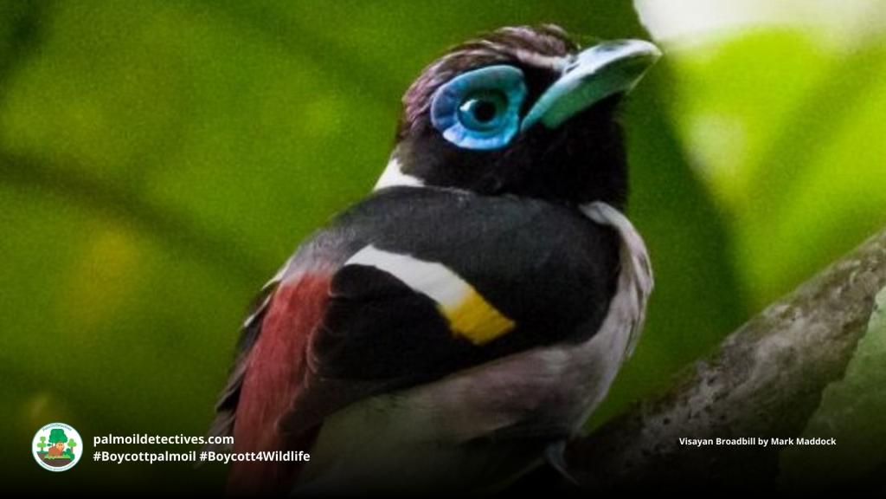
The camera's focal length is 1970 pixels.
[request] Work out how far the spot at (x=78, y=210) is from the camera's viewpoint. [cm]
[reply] Somewhere near 29.7 cm.
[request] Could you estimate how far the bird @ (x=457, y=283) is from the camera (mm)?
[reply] 274 mm or so.
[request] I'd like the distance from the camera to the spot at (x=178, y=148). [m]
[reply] 0.299 m.
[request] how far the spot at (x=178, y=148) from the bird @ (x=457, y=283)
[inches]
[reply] About 2.1 in apart.
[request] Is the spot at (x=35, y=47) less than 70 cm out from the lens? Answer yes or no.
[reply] yes
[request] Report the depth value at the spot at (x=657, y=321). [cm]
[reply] Close to 29.9 cm.
